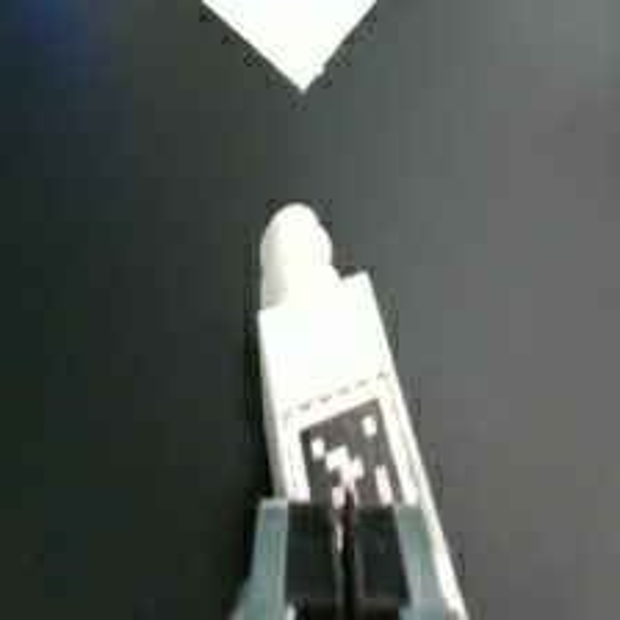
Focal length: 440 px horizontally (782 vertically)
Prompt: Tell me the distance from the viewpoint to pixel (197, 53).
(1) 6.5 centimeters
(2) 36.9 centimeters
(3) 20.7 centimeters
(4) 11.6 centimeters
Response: (3) 20.7 centimeters

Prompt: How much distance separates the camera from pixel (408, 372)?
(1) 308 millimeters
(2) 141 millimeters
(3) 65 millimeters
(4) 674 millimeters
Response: (2) 141 millimeters

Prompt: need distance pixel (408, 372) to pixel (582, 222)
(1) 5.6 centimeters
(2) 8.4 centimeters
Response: (2) 8.4 centimeters

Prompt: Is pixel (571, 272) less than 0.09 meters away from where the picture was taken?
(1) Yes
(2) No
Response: (2) No

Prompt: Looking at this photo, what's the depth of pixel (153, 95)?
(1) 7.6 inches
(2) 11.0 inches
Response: (1) 7.6 inches

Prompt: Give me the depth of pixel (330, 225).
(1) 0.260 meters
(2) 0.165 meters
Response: (2) 0.165 meters

